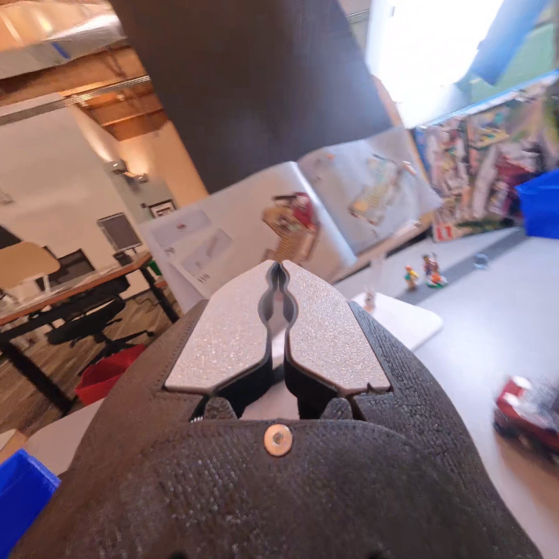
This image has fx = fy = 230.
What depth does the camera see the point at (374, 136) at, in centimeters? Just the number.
31.9
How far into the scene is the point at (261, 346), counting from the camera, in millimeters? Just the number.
76
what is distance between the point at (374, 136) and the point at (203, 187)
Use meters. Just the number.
0.241
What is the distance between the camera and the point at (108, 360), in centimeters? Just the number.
176.8
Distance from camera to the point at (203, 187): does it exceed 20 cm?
Yes
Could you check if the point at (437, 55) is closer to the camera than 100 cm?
Yes
